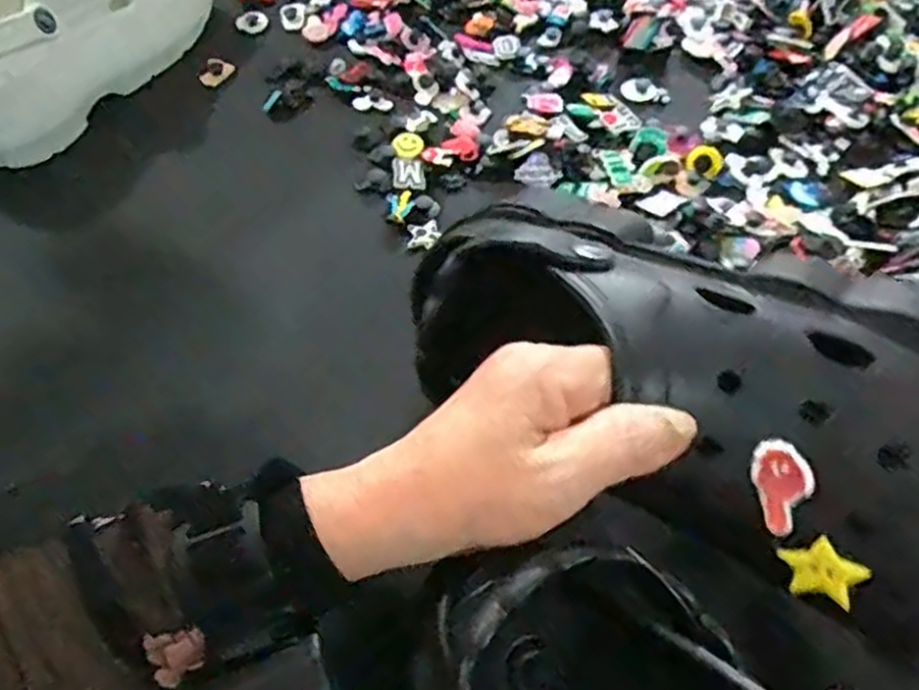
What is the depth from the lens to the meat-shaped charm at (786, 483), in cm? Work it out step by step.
Edges: (762, 440), (791, 534)
True size parallel to the image plane ~ 3.4 cm
Size in the image = sqrt((791 - 762)**2 + (534 - 440)**2) = 98 px
Focal length ~ 710 px
Distance = focal length * true size / size in the image = 710 * 3.4 / 98 = 24.6 cm
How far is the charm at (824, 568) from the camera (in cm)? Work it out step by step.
Edges: (776, 550), (850, 607)
True size parallel to the image plane ~ 3.2 cm
Size in the image = sqrt((850 - 776)**2 + (607 - 550)**2) = 93 px
Distance = focal length * true size / size in the image = 710 * 3.2 / 93 = 24.4 cm
